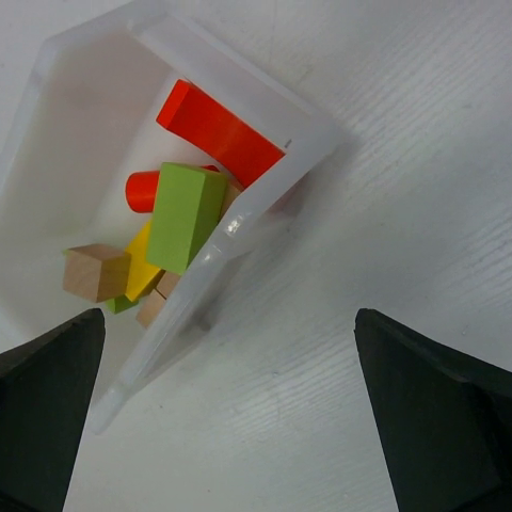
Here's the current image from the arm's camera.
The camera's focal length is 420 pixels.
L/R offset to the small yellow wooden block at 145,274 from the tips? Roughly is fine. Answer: For the small yellow wooden block at 145,274: 0.05 m to the left.
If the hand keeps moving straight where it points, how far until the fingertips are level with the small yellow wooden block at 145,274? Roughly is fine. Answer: I'd say 0.06 m.
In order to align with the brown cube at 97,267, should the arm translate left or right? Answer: That's left.
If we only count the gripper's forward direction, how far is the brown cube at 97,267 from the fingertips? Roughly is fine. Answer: Something like 0.05 m.
